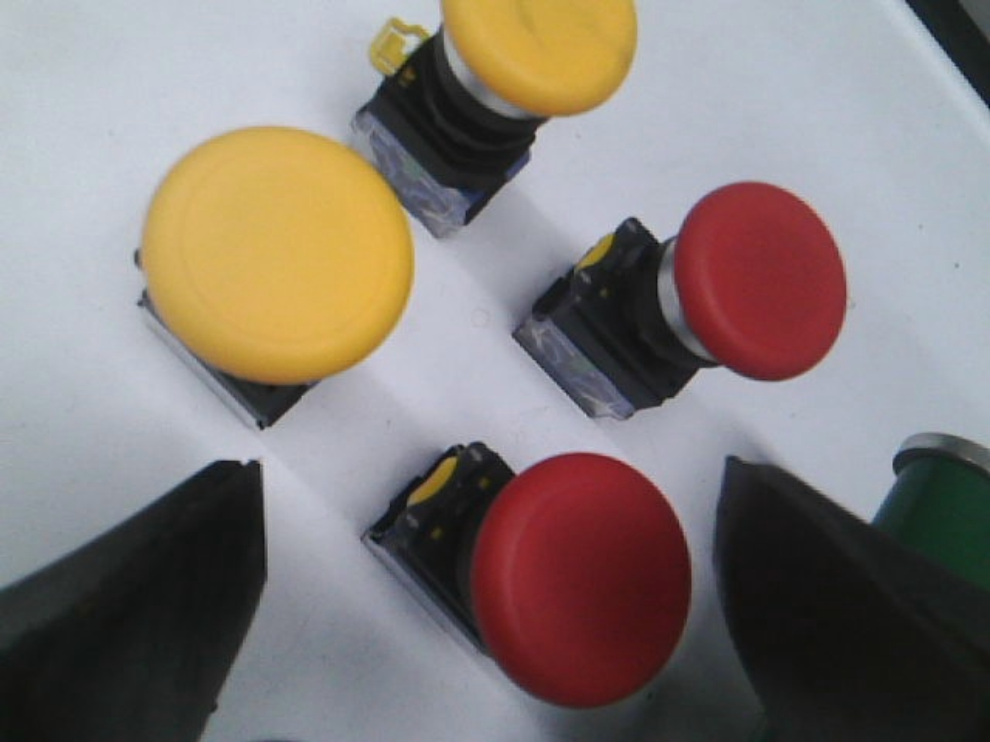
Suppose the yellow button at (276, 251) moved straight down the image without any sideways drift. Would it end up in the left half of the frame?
Yes

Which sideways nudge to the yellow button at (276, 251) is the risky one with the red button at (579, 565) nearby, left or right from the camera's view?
Right

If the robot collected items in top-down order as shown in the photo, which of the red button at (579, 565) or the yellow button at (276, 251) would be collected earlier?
The yellow button

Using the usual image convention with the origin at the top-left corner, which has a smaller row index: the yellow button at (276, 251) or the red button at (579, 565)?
The yellow button

